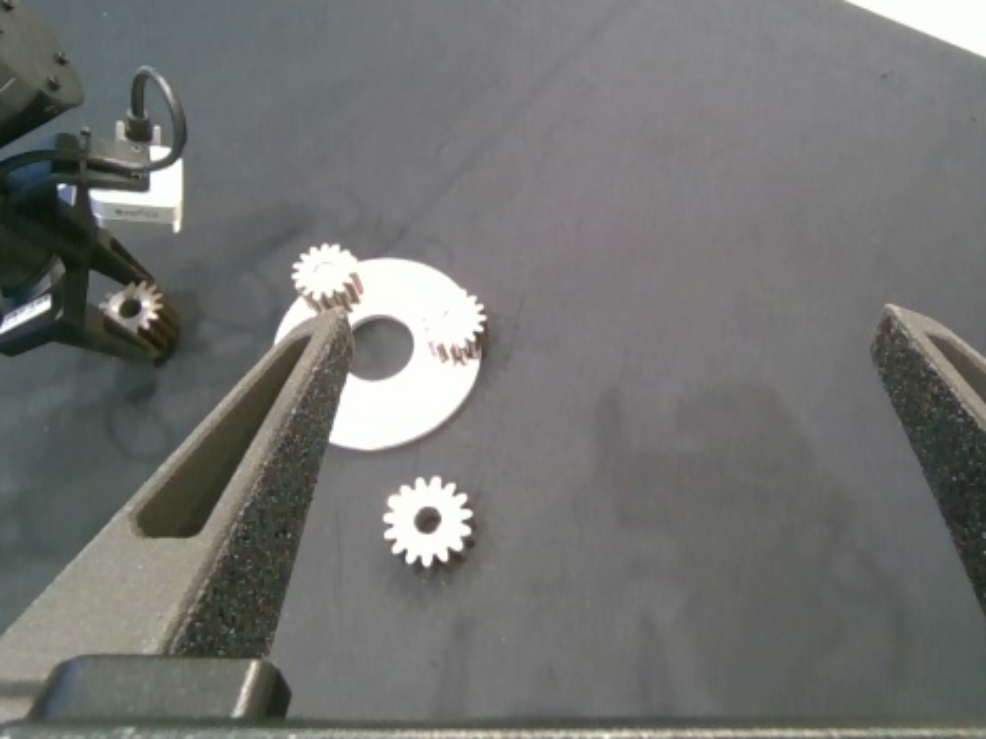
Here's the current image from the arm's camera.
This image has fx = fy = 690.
Query: A curtain drawn sideways across the camera's view hides the smaller gear at (x=429, y=518) sooner than the star-toothed silver larger gear at (x=140, y=307). Was it drawn from the right or left?
Result: Right
Query: Which direction, right or left, is a sideways-moving arm going if it passes over the star-toothed silver larger gear at (x=140, y=307) before the smaller gear at (x=429, y=518)?
Result: Right
